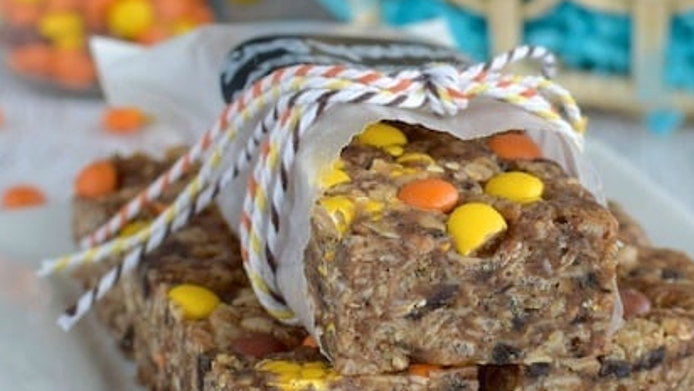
The baker's twine bow at (273, 155) lies at roughly 20.8 in from the camera.
Out of the spot at (603, 83) and the granola bar at (457, 255), closest to the camera is the granola bar at (457, 255).
The estimated depth of the spot at (480, 196) from the camera is 20.2 in.
The camera is separated from the spot at (273, 179) by 20.8 in.
The camera's distance to the spot at (320, 329) comes out to 19.9 in.
